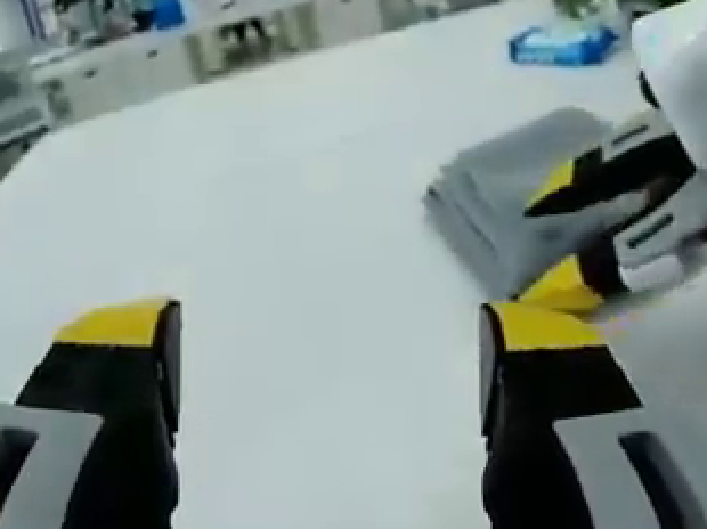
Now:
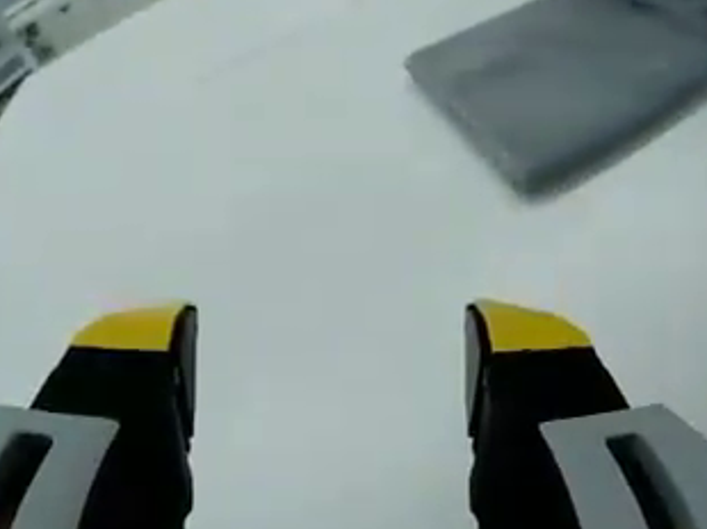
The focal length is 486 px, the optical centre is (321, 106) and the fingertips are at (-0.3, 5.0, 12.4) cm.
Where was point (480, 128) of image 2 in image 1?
[497, 244]
